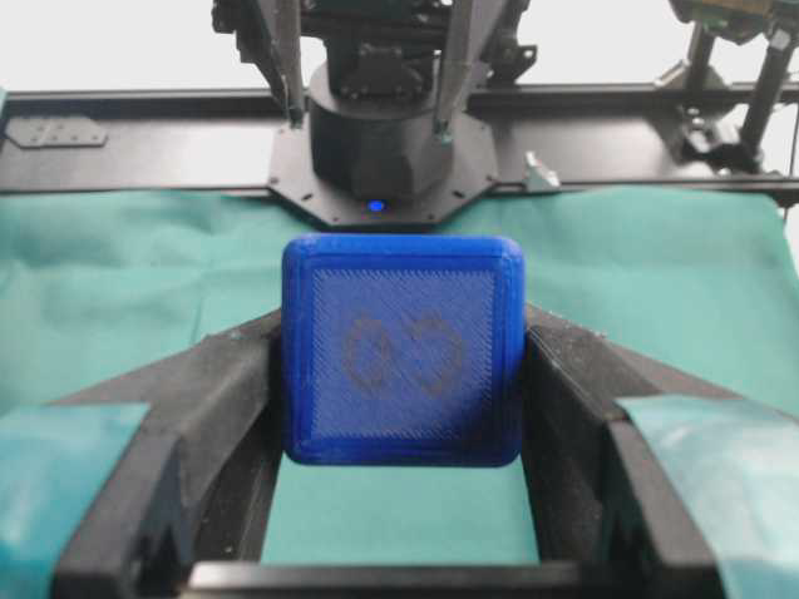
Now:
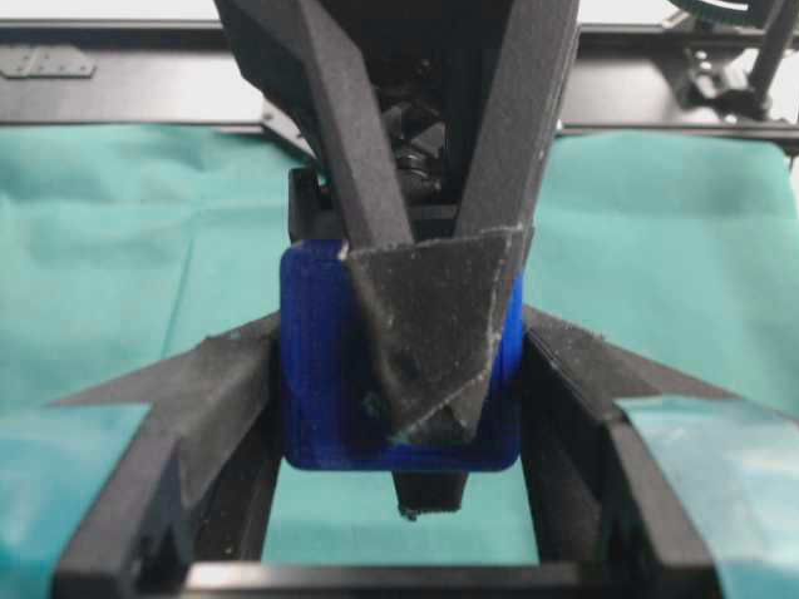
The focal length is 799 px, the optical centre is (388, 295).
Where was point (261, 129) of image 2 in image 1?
[268, 192]
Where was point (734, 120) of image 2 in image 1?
[728, 174]
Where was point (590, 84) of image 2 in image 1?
[586, 142]
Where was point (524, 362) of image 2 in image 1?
on the gripper
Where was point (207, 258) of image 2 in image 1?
[216, 318]
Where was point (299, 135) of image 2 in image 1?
[305, 198]
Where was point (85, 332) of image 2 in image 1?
hidden
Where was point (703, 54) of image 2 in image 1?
[695, 110]
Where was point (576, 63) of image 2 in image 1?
[572, 122]
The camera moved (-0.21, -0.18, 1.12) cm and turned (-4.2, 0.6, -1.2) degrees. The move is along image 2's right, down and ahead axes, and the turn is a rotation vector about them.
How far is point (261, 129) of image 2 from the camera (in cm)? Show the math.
Match in image 1: (268, 192)
Lens distortion: small
Without the rotation = (268, 192) rotated by (4.2, -0.6, 1.2) degrees = (261, 129)
Parallax in x = 261 - 261 = 0 px, too small to triangulate
Depth by eye ≈ 66.2 cm
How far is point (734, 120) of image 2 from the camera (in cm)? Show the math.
Match in image 1: (728, 174)
Lens distortion: small
Without the rotation = (728, 174) rotated by (4.2, -0.6, 1.2) degrees = (726, 121)
Parallax in x = 726 - 734 = -8 px, too small to triangulate
Depth by eye ≈ 69.2 cm
